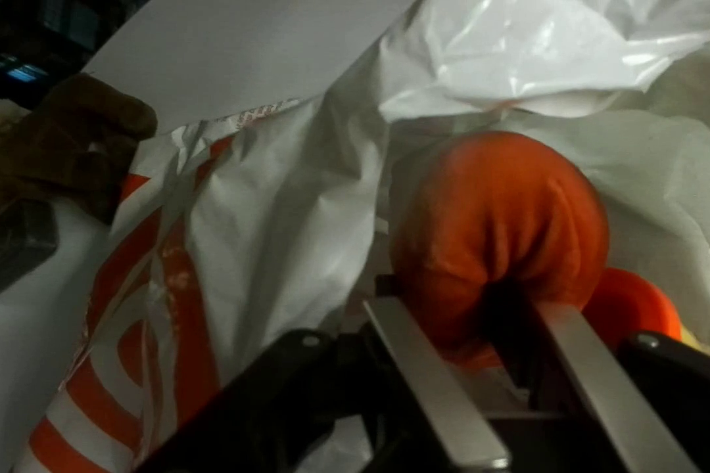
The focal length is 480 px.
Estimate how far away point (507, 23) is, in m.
0.130
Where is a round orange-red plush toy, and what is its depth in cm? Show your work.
Location: (505, 217)
Opposite edges: (440, 158), (535, 299)
Size in the image = √((535 - 440)² + (299 - 158)²) = 170 px
Actual size ≈ 4.4 cm
Depth = focal length · actual size / size in the image = 480 · 4.4 / 170 = 12.4 cm
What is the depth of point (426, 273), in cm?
12.2
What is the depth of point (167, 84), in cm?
42.8
